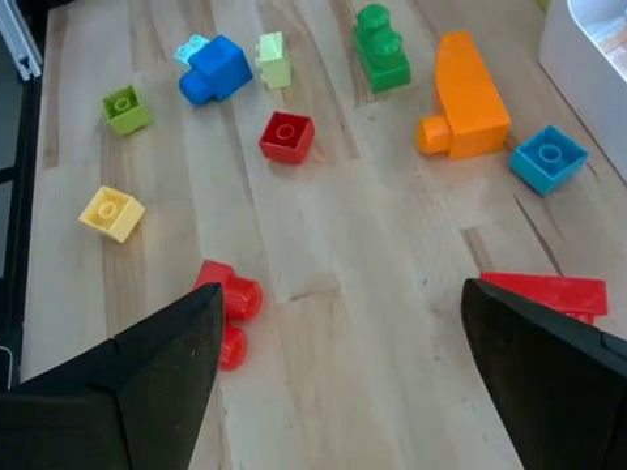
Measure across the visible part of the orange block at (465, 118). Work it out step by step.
Real span: about 7.4 cm
Endpoints: (455, 157), (481, 59)
Apparent span = sqrt((481 - 455)^2 + (157 - 59)^2) = 101 px
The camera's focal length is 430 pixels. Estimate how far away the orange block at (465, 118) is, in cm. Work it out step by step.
Depth = focal length * real span / apparent span = 430 * 7.4 / 101 = 31.5 cm
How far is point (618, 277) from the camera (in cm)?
25.4
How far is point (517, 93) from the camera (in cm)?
32.4
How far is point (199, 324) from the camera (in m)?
0.086
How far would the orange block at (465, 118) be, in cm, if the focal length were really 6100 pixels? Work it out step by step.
Depth = focal length * real span / apparent span = 6100 * 7.4 / 101 = 446.9 cm
